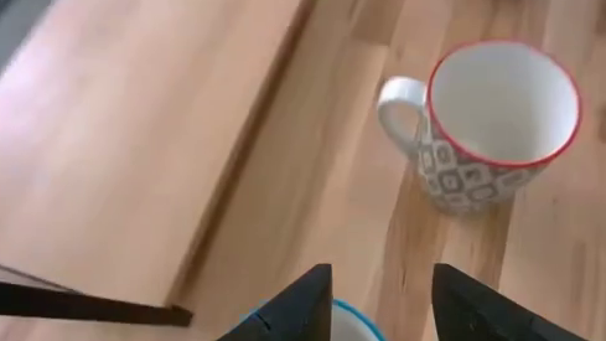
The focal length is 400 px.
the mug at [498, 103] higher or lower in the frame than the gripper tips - higher
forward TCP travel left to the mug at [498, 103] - 0.170 m
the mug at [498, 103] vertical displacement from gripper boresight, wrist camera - 0.034 m up
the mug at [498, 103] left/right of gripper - right
